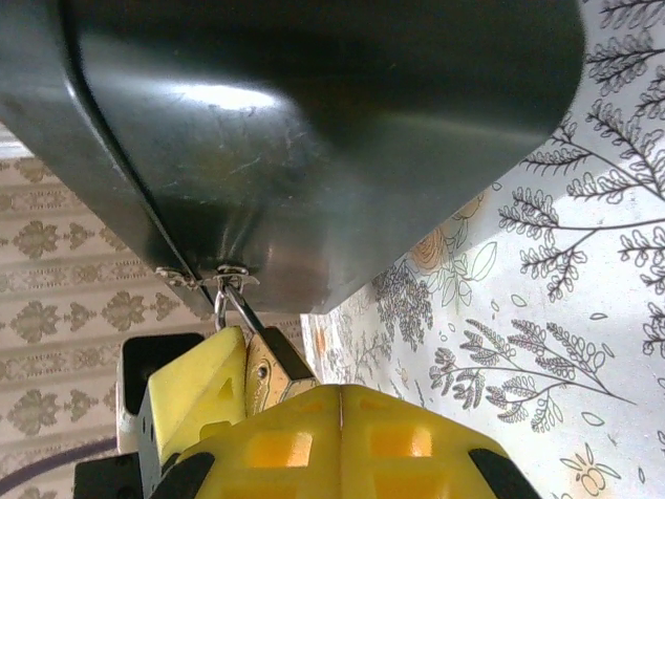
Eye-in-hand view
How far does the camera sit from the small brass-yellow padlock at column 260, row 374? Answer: ~11.6 centimetres.
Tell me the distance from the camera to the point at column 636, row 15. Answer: ~8.1 centimetres.
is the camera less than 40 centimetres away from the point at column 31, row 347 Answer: No.
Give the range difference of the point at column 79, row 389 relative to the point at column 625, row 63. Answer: ~57.1 centimetres.
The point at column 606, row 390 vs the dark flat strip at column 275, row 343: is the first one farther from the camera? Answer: No.
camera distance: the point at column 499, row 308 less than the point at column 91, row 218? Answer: Yes.
